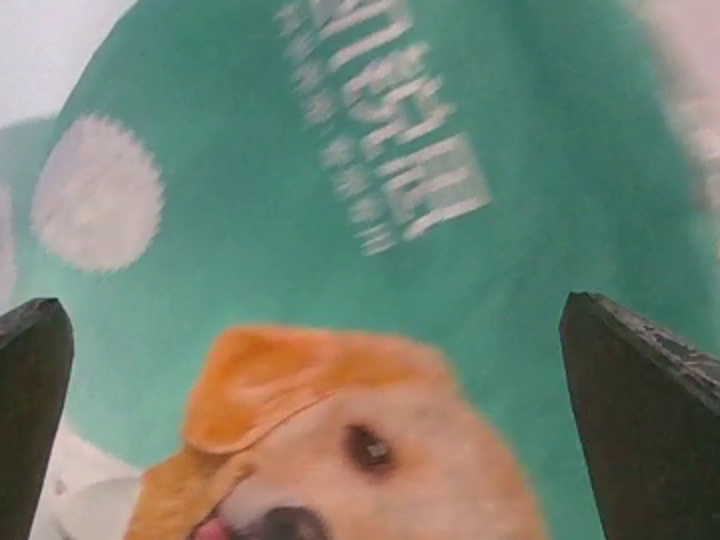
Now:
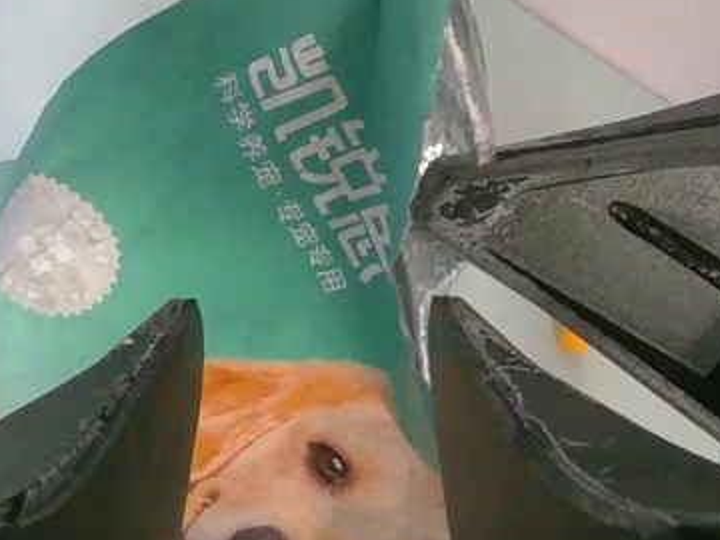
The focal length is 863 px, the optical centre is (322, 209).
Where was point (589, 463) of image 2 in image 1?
on the gripper
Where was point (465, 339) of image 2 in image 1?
on the gripper
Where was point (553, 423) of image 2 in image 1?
on the gripper
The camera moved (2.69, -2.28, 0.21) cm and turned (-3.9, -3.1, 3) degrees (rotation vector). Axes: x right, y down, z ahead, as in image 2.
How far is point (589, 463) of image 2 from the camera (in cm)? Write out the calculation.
Match in image 1: it moves with the camera, so can't triangulate
Depth ≈ 7.8 cm
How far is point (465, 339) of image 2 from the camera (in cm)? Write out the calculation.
Match in image 1: it moves with the camera, so can't triangulate
Depth ≈ 11.9 cm
